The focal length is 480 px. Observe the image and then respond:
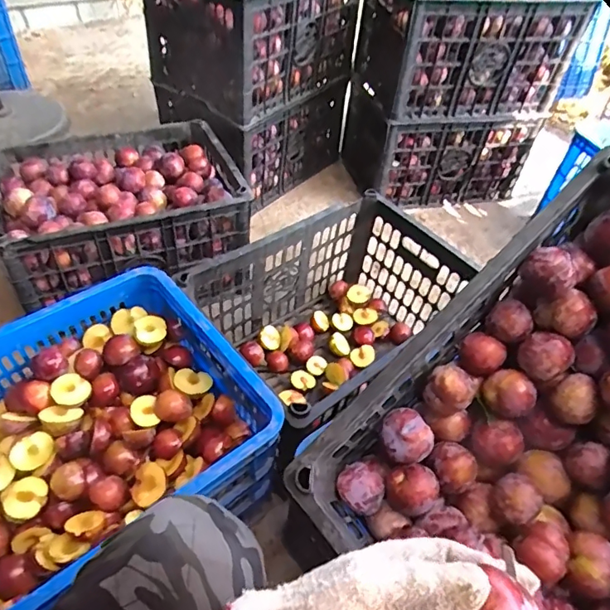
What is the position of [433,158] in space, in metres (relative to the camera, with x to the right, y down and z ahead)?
(0.377, -0.431, 1.434)

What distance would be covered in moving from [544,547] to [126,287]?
655mm

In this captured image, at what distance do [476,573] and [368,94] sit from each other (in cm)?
150.2

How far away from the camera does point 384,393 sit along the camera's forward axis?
49.1 cm

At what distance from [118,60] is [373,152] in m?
1.255

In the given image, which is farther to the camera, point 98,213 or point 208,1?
point 208,1

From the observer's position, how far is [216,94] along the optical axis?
1447 mm

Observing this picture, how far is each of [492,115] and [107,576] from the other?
57.83 inches

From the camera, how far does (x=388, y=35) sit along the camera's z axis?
138.2 centimetres

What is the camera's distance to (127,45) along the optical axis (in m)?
2.469

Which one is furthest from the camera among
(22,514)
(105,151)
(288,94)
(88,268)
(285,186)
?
(285,186)

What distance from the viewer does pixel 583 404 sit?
511 mm

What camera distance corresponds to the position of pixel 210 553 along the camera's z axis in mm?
329

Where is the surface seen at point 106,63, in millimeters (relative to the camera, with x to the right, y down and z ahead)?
(-853, -1036, 2070)

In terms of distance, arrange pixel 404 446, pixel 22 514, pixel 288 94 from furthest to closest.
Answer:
pixel 288 94 > pixel 22 514 > pixel 404 446

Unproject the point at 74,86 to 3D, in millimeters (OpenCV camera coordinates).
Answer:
(-896, -846, 1866)

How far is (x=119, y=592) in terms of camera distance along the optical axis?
31.1 centimetres

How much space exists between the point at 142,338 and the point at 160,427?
14.1 cm

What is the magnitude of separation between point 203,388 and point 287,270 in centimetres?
35.7

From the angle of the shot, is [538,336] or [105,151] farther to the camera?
[105,151]

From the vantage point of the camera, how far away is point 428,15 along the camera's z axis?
115.9 cm

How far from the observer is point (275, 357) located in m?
1.031

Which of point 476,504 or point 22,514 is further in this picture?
point 22,514
